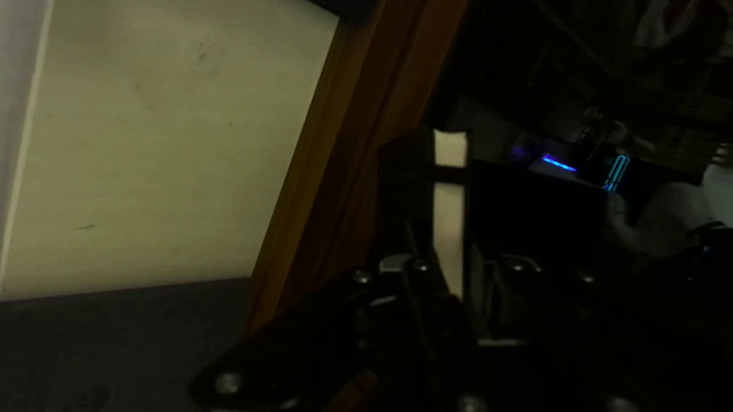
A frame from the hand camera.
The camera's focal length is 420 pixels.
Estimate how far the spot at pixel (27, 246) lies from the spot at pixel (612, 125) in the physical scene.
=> 169.9 centimeters
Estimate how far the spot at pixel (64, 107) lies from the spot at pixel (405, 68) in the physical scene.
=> 19.6 centimeters
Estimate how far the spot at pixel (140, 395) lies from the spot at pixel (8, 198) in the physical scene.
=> 14.7 centimeters
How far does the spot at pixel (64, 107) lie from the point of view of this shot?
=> 18.6 centimeters
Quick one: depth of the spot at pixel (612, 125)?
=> 151.0 centimeters
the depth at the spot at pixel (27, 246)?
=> 19.9 centimeters
